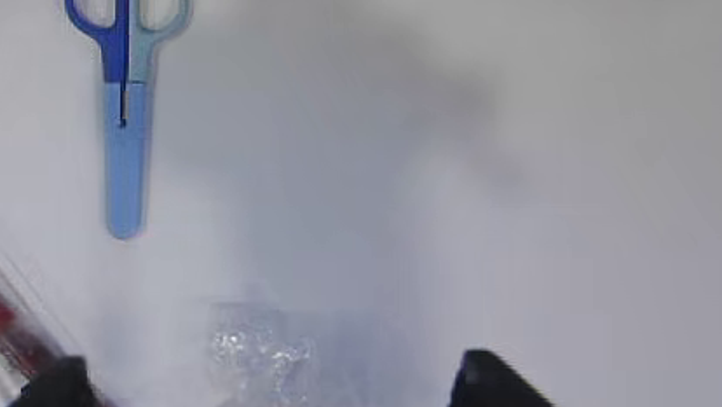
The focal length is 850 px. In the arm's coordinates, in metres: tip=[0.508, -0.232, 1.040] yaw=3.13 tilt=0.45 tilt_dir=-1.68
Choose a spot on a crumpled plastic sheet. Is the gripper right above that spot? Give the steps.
Crumpled plastic sheet: pixel (272, 406)
Where the gripper would land: (229, 270)
Gap right in the image: about 0.019 m
Gap up in the image: about -0.058 m
Image right, in the arm's axes = (cos(yaw), sin(yaw)) = (cos(3.13), sin(3.13)) = (-1.000, 0.012)
Image up, in the arm's axes = (-sin(yaw), cos(yaw)) = (-0.012, -1.000)
Move = gap right * image right + gap up * image up = 0.019 * (-1.000, 0.012) + (-0.058) * (-0.012, -1.000) = (-0.018, 0.058) m
Goal = tip + move = (0.508, -0.232) + (-0.018, 0.058) = (0.490, -0.174) m
Length of the move = sqrt((-0.018)^2 + 0.058^2) = 0.061 m
Lined up (within 0.02 m)? 0.061 >= 0.02, so no
